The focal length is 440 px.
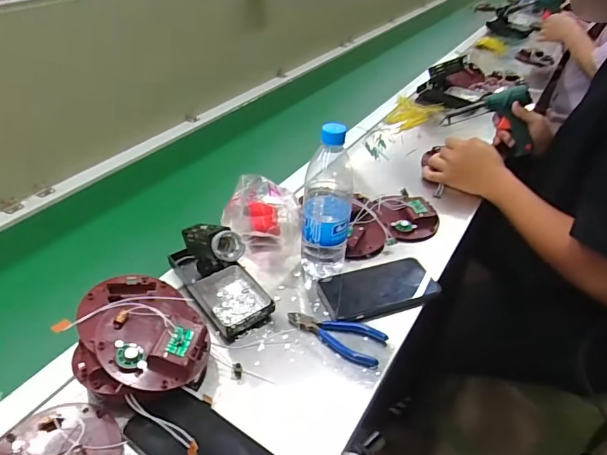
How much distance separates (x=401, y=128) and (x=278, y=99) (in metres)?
0.391

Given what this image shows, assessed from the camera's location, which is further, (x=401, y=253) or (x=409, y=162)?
(x=409, y=162)

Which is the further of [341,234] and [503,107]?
[503,107]

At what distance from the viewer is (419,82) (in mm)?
1203

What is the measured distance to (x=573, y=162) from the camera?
0.678m

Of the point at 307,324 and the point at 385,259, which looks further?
the point at 385,259

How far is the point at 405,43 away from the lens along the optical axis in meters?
1.596

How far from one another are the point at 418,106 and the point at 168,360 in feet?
3.043

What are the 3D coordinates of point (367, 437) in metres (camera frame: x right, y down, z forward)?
(0.171, 0.558, 1.161)

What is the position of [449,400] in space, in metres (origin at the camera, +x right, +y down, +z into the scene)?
(0.380, 0.451, 1.141)

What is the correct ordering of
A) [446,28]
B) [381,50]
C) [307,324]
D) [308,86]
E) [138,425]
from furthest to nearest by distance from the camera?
[446,28] > [381,50] > [308,86] > [307,324] > [138,425]

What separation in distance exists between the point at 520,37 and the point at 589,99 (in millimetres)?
1216

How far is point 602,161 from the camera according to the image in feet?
2.015

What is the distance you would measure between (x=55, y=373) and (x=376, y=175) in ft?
2.132

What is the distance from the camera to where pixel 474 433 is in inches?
42.71

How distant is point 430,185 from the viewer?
856mm

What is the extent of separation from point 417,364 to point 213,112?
0.859 metres

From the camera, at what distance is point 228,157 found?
3.383ft

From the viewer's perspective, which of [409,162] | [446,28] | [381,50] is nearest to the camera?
[409,162]

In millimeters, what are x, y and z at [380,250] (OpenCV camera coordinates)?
(121, 37, 693)

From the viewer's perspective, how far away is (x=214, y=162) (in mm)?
982

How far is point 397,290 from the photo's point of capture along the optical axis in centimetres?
61.7

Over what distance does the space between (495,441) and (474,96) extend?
85.4cm
